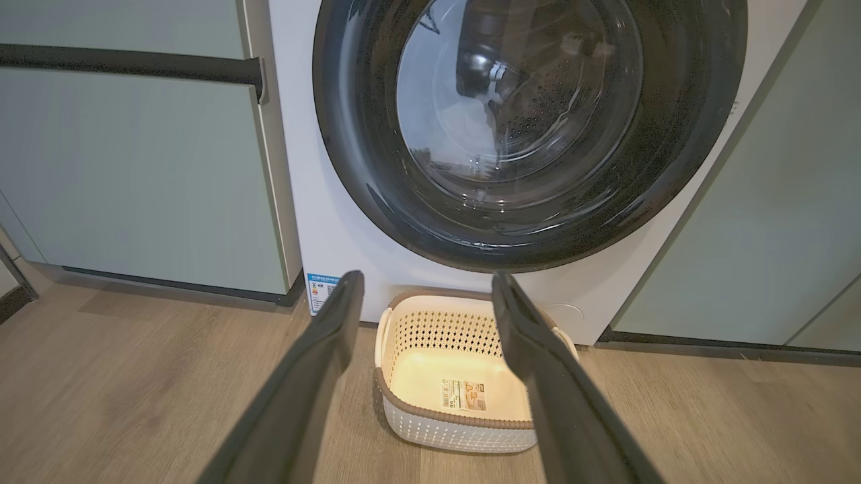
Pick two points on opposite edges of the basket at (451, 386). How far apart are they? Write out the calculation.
Actual size: about 25.1 cm
Edge pixels: (431, 289), (465, 451)
Size in pixels = sqrt((465 - 431)^2 + (451 - 289)^2) = 166 px
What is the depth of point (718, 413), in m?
0.61
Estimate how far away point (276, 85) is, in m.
0.43
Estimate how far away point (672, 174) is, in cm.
40.3
